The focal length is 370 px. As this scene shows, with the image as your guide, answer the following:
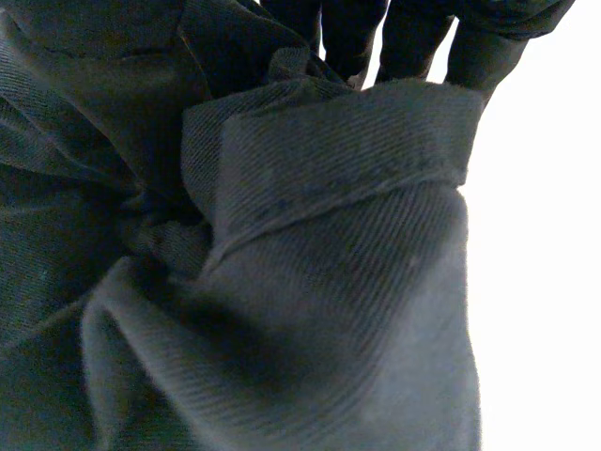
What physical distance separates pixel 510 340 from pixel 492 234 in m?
0.140

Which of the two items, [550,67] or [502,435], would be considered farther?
[550,67]

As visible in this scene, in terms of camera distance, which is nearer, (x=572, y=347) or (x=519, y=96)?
(x=572, y=347)

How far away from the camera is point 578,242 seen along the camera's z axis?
484mm

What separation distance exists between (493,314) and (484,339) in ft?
0.116

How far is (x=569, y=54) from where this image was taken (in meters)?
0.562

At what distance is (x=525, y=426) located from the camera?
1.428ft

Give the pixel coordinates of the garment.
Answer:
(283, 283)

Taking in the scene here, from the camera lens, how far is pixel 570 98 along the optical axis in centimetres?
54.3

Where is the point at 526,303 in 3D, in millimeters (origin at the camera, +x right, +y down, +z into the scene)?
(296, 105, 474)

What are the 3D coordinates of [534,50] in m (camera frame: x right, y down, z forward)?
(0.371, -0.269, 0.572)

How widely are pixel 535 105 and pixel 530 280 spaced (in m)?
0.265

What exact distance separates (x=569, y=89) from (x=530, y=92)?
0.177ft

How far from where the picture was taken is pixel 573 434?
0.425 meters

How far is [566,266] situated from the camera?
18.82 inches

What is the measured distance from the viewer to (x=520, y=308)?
47.3 cm

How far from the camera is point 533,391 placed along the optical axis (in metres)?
0.444

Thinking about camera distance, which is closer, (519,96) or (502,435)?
(502,435)
